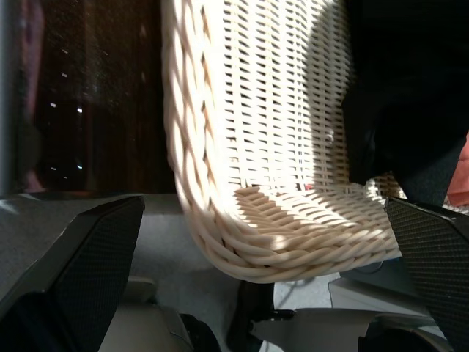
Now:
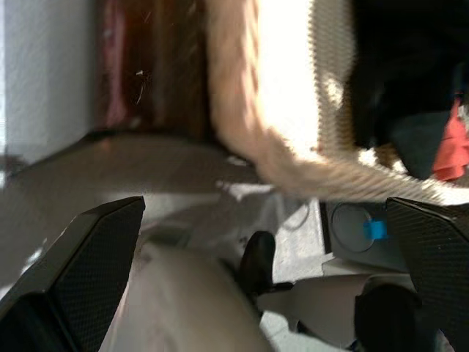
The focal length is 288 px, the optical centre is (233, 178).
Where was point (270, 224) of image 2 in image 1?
hidden
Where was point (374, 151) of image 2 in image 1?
[374, 181]
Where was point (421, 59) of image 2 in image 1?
[426, 78]
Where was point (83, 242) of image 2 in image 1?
on the gripper
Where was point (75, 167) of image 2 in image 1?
hidden
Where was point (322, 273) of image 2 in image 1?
[329, 296]
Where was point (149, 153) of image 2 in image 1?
hidden
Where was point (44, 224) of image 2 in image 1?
[31, 248]
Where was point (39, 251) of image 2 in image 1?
hidden
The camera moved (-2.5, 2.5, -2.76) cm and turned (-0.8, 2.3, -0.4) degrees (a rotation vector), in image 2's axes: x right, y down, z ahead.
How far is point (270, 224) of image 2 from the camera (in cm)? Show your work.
Match in image 1: hidden, so can't triangulate
Depth by eye ~ 63.4 cm
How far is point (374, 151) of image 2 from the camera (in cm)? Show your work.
Match in image 1: (374, 181)
Lens distortion: small
With the camera's turn undone = (374, 181) rotated by (0.8, -2.3, 0.4) degrees = (360, 178)
Parallax in y = 178 - 151 = 27 px
Pixels from centre = 178 - 178 = 0 px
Depth = (focal length * move down - pixels from centre * move ahead) / parallax = (288 * 2.5 - 0 * (-2.76)) / 27 = (720 - 0) / 27 = 720 / 27 = 26.7 cm
